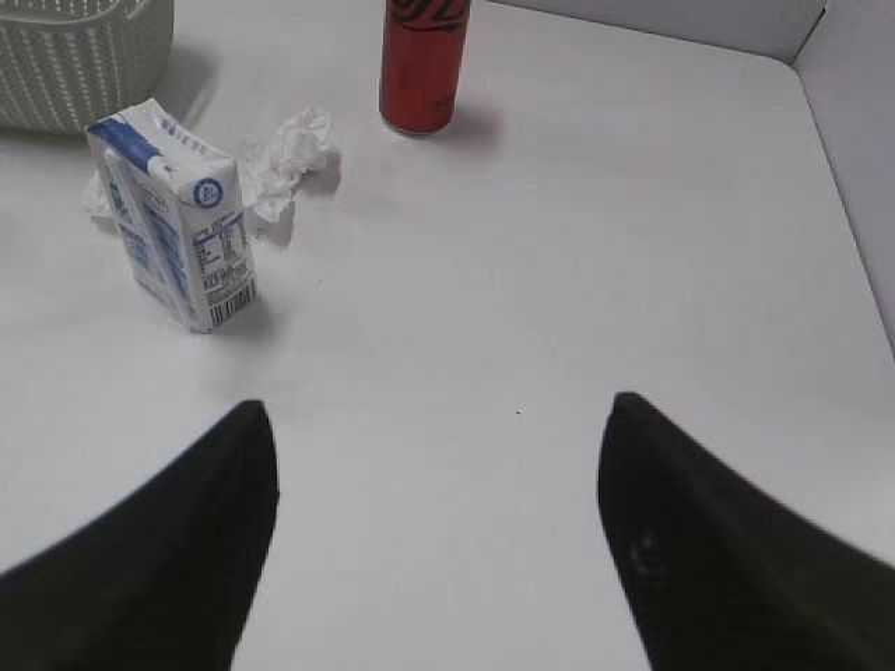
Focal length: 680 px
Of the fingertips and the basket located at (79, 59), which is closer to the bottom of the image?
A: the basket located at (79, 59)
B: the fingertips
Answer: B
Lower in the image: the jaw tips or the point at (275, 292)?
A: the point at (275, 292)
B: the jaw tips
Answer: B
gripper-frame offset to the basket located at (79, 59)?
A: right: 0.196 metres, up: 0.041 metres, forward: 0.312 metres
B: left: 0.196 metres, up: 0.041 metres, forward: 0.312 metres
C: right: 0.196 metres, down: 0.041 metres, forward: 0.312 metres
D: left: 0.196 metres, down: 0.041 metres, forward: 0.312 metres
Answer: B
